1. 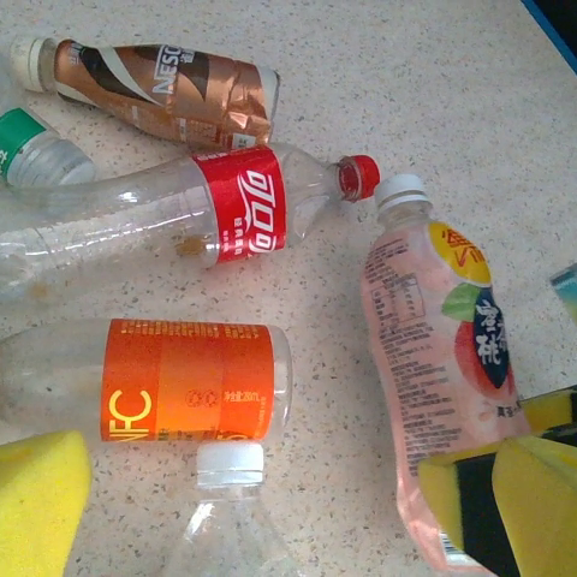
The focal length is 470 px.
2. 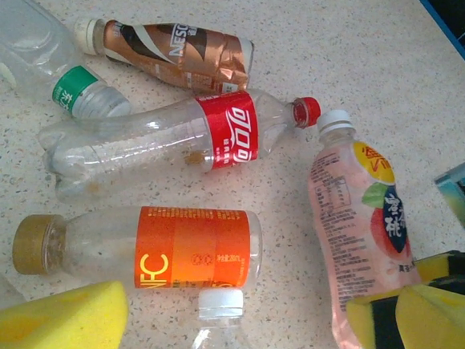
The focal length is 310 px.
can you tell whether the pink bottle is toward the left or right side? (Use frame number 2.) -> right
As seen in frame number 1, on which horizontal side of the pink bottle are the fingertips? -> left
